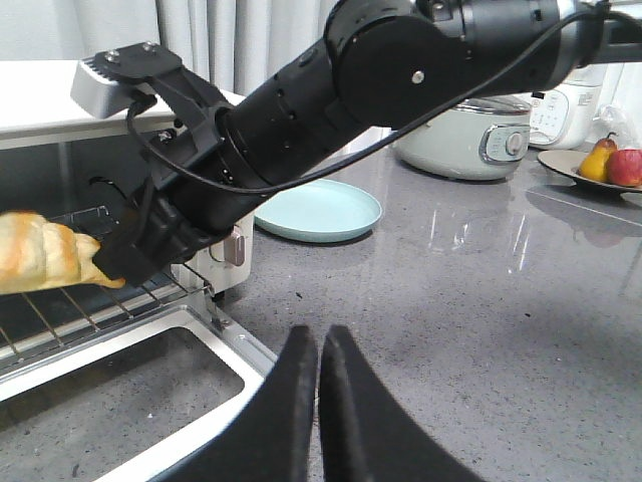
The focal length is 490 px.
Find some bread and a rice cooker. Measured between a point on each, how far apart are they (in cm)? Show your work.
Bread: at (40, 251), depth ≈ 29.9 cm
Rice cooker: at (466, 136), depth ≈ 83.2 cm
Offset in the image plane ≈ 44.2 cm
Depth offset = 83.2 - 29.9 = 53.3 cm
Total distance = sqrt(offset in the image plane^2 + depth offset^2) = sqrt(44.2^2 + 53.3^2) = 69.2 cm
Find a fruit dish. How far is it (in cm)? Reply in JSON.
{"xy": [565, 161], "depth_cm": 97.0}
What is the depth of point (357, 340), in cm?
45.6
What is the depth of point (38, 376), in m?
0.34
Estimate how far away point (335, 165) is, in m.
0.27
